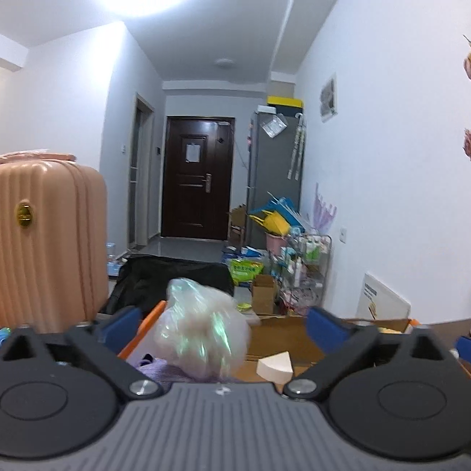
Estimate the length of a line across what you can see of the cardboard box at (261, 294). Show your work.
True size ≈ 17.4 cm
Edge pixels: (252, 294), (275, 294)
Size in pixels = 275 - 252 = 23 px
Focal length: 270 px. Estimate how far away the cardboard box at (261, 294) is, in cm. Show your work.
Distance = focal length * true size / size in pixels = 270 * 17.4 / 23 = 204.3 cm
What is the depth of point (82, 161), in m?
2.24
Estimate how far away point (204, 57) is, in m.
2.98
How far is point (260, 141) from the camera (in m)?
2.64
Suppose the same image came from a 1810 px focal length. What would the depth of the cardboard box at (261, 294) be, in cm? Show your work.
Distance = focal length * true size / size in pixels = 1810 * 17.4 / 23 = 1369.3 cm
